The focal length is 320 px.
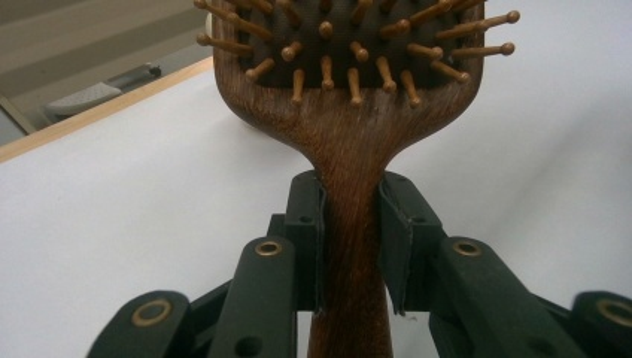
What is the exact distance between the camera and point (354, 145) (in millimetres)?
79

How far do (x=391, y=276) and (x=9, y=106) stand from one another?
1.450 meters

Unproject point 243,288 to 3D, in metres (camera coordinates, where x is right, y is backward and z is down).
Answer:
(-0.012, -0.052, 0.018)

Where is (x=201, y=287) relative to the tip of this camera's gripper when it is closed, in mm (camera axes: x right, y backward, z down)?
(-76, -72, 55)

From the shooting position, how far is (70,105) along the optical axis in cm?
119.8

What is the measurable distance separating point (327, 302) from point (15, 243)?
26.8 cm

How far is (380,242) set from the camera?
0.269ft

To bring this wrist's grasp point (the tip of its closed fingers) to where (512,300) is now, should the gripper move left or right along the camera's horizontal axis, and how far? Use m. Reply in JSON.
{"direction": "right", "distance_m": 0.021}

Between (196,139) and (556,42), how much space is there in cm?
37.5

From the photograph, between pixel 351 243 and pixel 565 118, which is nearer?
pixel 351 243

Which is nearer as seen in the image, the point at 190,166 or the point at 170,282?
the point at 170,282

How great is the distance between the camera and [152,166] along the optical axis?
10.93 inches

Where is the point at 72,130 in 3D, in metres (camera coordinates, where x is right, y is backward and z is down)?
(-0.300, -0.394, -0.060)

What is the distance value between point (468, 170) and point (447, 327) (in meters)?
0.180

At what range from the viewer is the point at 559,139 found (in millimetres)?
230

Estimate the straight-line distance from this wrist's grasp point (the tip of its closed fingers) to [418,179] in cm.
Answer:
12.4

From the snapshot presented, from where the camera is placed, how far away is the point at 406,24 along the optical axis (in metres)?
0.075

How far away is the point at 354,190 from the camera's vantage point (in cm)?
8.2

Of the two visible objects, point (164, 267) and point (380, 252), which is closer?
point (380, 252)

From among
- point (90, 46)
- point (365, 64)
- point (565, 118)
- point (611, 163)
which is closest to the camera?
point (365, 64)

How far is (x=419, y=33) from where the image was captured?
7.7 cm

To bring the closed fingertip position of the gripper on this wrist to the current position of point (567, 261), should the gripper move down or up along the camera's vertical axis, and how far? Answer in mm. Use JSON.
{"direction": "down", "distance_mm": 35}

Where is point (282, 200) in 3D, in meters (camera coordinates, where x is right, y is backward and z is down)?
(-0.024, -0.226, 0.015)

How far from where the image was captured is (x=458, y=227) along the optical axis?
190 mm

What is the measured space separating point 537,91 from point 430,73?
258mm

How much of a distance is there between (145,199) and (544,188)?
10.97 inches

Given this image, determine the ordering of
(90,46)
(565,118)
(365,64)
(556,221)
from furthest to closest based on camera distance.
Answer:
1. (90,46)
2. (565,118)
3. (556,221)
4. (365,64)
